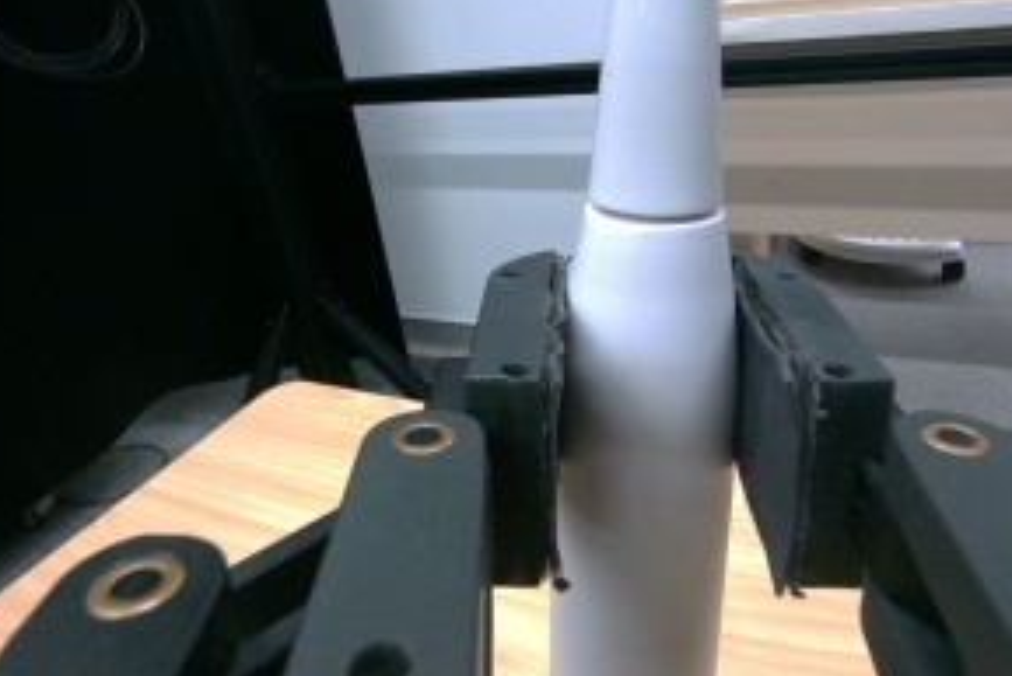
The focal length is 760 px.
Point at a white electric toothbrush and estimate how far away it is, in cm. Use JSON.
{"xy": [653, 366], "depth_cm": 9.0}
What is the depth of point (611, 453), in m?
0.093
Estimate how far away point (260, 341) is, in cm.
162.9
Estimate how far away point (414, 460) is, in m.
0.068
